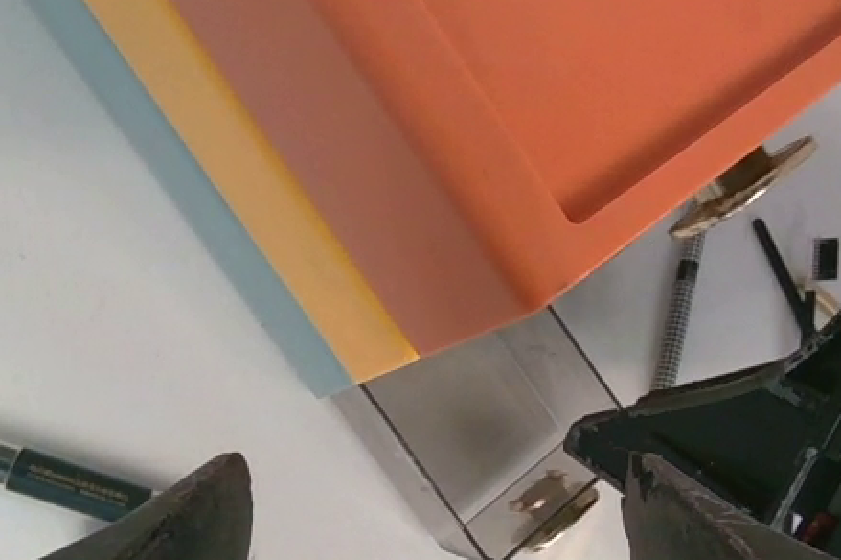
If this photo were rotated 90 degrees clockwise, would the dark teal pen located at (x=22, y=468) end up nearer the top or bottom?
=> Top
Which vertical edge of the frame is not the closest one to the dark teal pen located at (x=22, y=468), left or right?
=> Right
